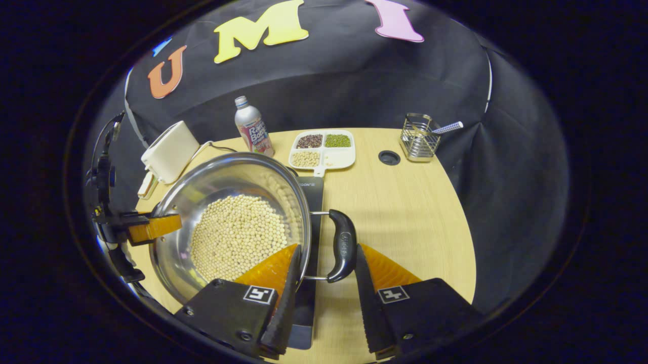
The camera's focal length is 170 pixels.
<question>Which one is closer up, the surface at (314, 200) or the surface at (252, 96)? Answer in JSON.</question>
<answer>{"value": "surface at (314, 200)"}</answer>
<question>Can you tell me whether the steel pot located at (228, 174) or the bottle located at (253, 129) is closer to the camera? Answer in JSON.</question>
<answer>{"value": "steel pot"}</answer>
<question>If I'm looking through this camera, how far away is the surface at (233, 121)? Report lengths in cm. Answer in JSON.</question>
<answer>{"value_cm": 57.4}</answer>
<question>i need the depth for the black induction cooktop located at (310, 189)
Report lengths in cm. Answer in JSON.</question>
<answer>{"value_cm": 27.7}</answer>
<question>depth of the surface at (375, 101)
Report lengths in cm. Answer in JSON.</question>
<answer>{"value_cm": 48.3}</answer>
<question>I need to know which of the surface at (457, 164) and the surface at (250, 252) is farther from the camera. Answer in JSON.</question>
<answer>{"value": "surface at (457, 164)"}</answer>
